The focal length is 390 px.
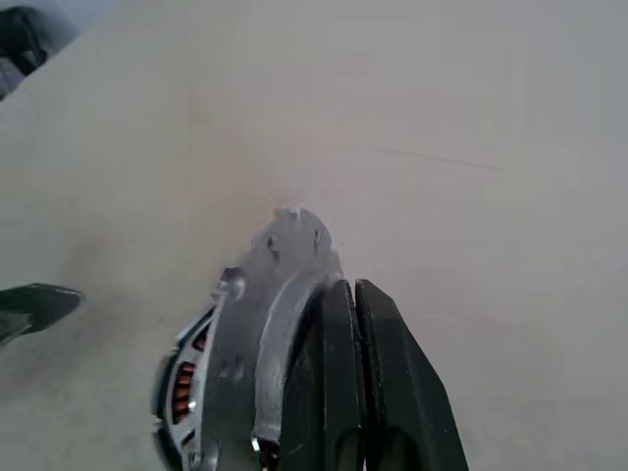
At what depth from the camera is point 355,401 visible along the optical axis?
0.206 feet

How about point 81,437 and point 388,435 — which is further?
point 81,437

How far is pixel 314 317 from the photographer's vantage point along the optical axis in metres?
0.079

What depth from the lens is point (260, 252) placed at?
8.5cm

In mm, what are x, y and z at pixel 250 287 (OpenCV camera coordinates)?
(-12, 11, 78)

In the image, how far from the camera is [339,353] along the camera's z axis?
0.070 meters

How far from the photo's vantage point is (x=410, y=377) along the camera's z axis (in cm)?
6.5

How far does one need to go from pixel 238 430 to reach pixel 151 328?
0.192 meters

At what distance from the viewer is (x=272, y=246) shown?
8.8 cm

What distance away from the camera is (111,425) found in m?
0.207

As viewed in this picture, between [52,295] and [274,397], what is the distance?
0.209 meters

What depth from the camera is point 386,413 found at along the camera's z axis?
0.201 feet

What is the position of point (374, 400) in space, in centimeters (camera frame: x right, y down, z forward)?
(1.1, 2.9, 6.5)

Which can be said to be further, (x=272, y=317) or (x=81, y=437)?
(x=81, y=437)

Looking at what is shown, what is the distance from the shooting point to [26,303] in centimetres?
21.2

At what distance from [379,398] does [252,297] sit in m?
0.031

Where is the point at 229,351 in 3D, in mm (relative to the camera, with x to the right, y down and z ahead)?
(-14, 22, 69)

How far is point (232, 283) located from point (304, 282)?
0.020 metres

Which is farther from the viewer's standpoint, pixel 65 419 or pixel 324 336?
pixel 65 419
